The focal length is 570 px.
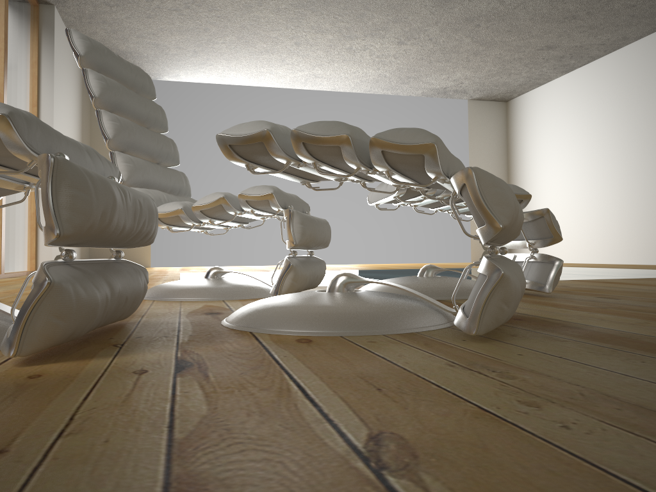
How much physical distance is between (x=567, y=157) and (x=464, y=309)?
23.0 ft

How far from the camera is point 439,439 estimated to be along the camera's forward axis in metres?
0.47

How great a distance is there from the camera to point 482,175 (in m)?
0.97

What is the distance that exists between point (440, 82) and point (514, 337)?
279 inches

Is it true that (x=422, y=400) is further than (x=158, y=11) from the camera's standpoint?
No

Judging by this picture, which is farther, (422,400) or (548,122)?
(548,122)

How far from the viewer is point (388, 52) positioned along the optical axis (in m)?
6.51

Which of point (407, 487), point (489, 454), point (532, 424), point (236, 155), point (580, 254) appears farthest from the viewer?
point (580, 254)

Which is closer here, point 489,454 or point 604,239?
point 489,454

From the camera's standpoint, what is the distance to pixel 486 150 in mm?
8592

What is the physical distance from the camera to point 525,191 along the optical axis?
6.26 feet

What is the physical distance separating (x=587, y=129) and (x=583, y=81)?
61 centimetres

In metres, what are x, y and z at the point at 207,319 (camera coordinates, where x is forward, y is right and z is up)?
(1.35, -0.28, -0.22)

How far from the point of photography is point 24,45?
4.74 meters

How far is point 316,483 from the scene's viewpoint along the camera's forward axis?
379 millimetres

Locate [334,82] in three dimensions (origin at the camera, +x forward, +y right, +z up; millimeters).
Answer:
(7613, 90, 1966)

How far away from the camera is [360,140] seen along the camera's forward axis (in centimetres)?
111

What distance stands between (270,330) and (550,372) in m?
0.55

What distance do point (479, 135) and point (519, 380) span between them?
27.3 feet

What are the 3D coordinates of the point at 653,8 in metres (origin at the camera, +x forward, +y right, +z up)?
(5.40, 3.09, 2.09)

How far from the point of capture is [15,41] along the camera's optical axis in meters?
4.50

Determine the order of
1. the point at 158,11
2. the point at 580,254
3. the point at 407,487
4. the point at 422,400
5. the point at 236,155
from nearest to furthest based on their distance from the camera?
the point at 407,487, the point at 422,400, the point at 236,155, the point at 158,11, the point at 580,254

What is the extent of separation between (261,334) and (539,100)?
7755mm
